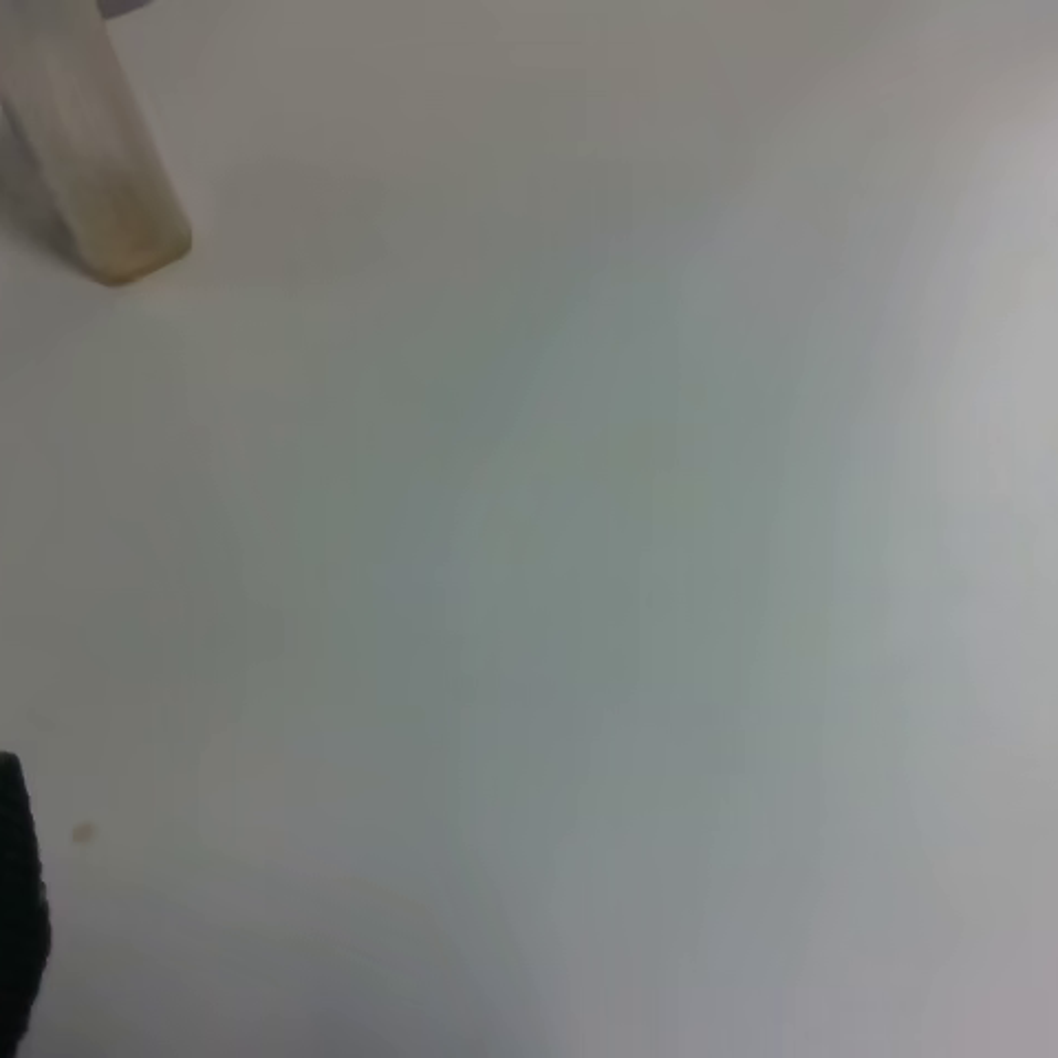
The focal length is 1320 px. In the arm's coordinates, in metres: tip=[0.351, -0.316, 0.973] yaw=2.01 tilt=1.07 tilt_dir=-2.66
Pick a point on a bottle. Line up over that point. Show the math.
Bottle: pixel (84, 155)
Where the gripper would land: below the picture
Offset right in the picture ≈ -0.181 m
Offset up in the picture ≈ 0.347 m
Picture right, in the arm's axes = (cos(yaw), sin(yaw)) = (cos(2.01), sin(2.01)) = (-0.425, 0.905)
Picture up, in the arm's axes = (-sin(yaw), cos(yaw)) = (-0.905, -0.425)
Move = offset right × picture right + offset up × picture up = -0.181 × (-0.425, 0.905) + 0.347 × (-0.905, -0.425) = (-0.237, -0.311) m
Goal = tip + move = (0.351, -0.316) + (-0.237, -0.311) = (0.114, -0.627) m
Length of the move = √((-0.237)² + (-0.311)²) = 0.391 m
Lined up already (within 0.02 m)? 0.391 ≥ 0.02, so no
